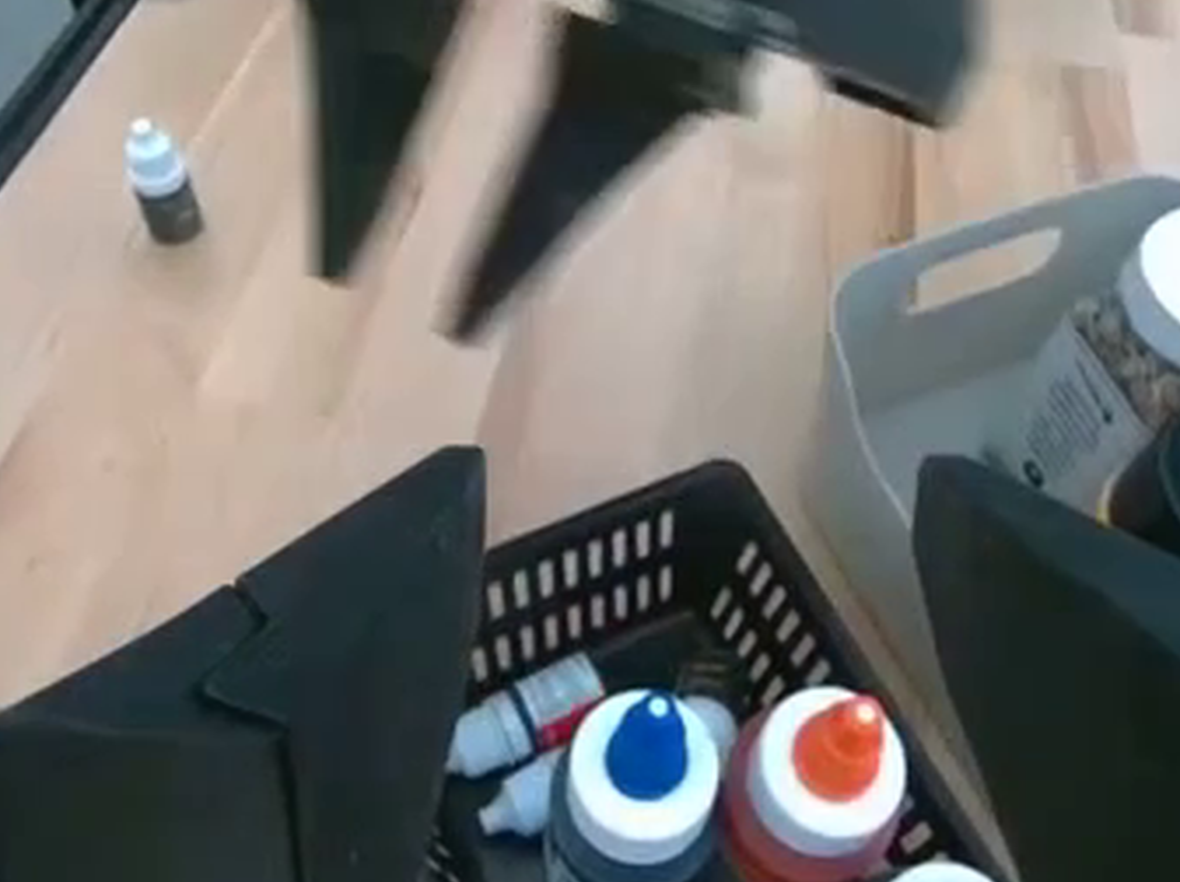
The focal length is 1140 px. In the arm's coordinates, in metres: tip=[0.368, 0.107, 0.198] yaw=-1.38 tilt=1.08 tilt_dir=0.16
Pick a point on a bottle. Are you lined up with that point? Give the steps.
Bottle: pixel (632, 838)
Going straight down, the gripper lands at: (640, 842)
Gap right in the image ~ -0.002 m
Gap up in the image ~ 0.001 m
Image right, in the arm's axes = (cos(yaw), sin(yaw)) = (cos(-1.38), sin(-1.38)) = (0.190, -0.982)
Image up, in the arm's axes = (-sin(yaw), cos(yaw)) = (0.982, 0.190)
Move = gap right * image right + gap up * image up = -0.002 * (0.190, -0.982) + 0.001 * (0.982, 0.190) = (0.001, 0.002) m
Goal = tip + move = (0.368, 0.107) + (0.001, 0.002) = (0.369, 0.109) m
Length of the move = sqrt(0.001**2 + 0.002**2) = 0.002 m
Lined up (within 0.02 m)? 0.002 < 0.02, so yes
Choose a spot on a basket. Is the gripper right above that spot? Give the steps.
Basket: pixel (670, 575)
Going straight down, the gripper lands at: (640, 842)
Gap right in the image ~ 0.014 m
Gap up in the image ~ 0.090 m
Image right, in the arm's axes = (cos(yaw), sin(yaw)) = (cos(-1.38), sin(-1.38)) = (0.190, -0.982)
Image up, in the arm's axes = (-sin(yaw), cos(yaw)) = (0.982, 0.190)
Move = gap right * image right + gap up * image up = 0.014 * (0.190, -0.982) + 0.090 * (0.982, 0.190) = (0.091, 0.003) m
Goal = tip + move = (0.368, 0.107) + (0.091, 0.003) = (0.459, 0.110) m
Length of the move = sqrt(0.091**2 + 0.003**2) = 0.091 m
Lined up (within 0.02 m)? 0.091 >= 0.02, so no
